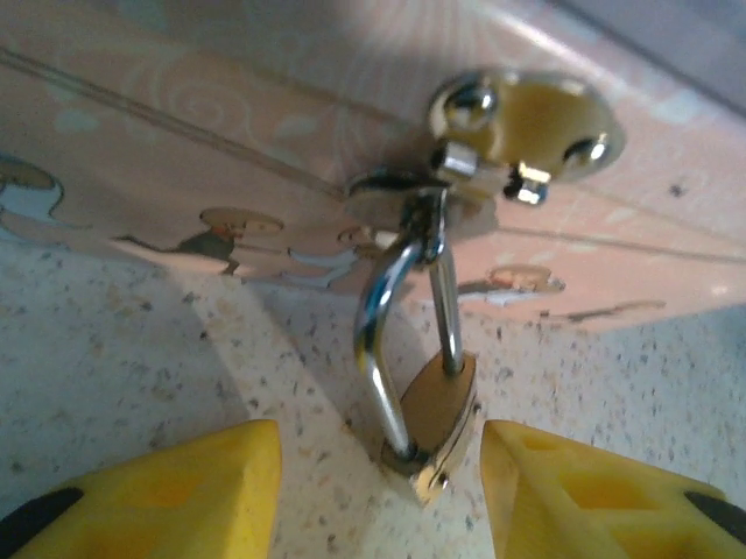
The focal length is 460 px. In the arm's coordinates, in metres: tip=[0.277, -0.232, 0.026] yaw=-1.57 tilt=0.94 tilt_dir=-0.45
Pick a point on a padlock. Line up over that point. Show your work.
Padlock: pixel (441, 408)
Going straight down, the gripper lands at: (379, 445)
Offset right in the image ≈ 0.010 m
Offset up in the image ≈ 0.007 m
Image right, in the arm's axes = (cos(yaw), sin(yaw)) = (cos(-1.57), sin(-1.57)) = (0.001, -1.000)
Image up, in the arm's axes = (-sin(yaw), cos(yaw)) = (1.000, 0.001)
Move = offset right × image right + offset up × image up = 0.010 × (0.001, -1.000) + 0.007 × (1.000, 0.001) = (0.007, -0.010) m
New position = tip + move = (0.277, -0.232) + (0.007, -0.010) = (0.284, -0.242) m
Length of the move = √(0.007² + (-0.010)²) = 0.012 m
Lined up before moving (within 0.02 m)? 0.012 < 0.02, so yes
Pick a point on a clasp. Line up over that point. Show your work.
Clasp: pixel (523, 117)
Going straight down, the gripper lands at: (379, 445)
Offset right in the image ≈ -0.019 m, ignoring height (the point only appears right of the landing spot because of the viewpoint)
Offset up in the image ≈ 0.030 m
Image right, in the arm's axes = (cos(yaw), sin(yaw)) = (cos(-1.57), sin(-1.57)) = (0.001, -1.000)
Image up, in the arm's axes = (-sin(yaw), cos(yaw)) = (1.000, 0.001)
Move = offset right × image right + offset up × image up = -0.019 × (0.001, -1.000) + 0.030 × (1.000, 0.001) = (0.030, 0.019) m
New position = tip + move = (0.277, -0.232) + (0.030, 0.019) = (0.307, -0.213) m
Length of the move = √(0.030² + 0.019²) = 0.036 m
Lined up before moving (within 0.02 m)? 0.036 ≥ 0.02, so no
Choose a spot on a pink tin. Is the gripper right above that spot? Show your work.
Pink tin: pixel (174, 150)
Going straight down, the gripper lands at: (379, 445)
Offset right in the image ≈ -0.048 m
Offset up in the image ≈ 0.032 m
Image right, in the arm's axes = (cos(yaw), sin(yaw)) = (cos(-1.57), sin(-1.57)) = (0.001, -1.000)
Image up, in the arm's axes = (-sin(yaw), cos(yaw)) = (1.000, 0.001)
Move = offset right × image right + offset up × image up = -0.048 × (0.001, -1.000) + 0.032 × (1.000, 0.001) = (0.032, 0.048) m
New position = tip + move = (0.277, -0.232) + (0.032, 0.048) = (0.309, -0.184) m
Length of the move = √(0.032² + 0.048²) = 0.058 m
Lined up (within 0.02 m)? 0.058 ≥ 0.02, so no
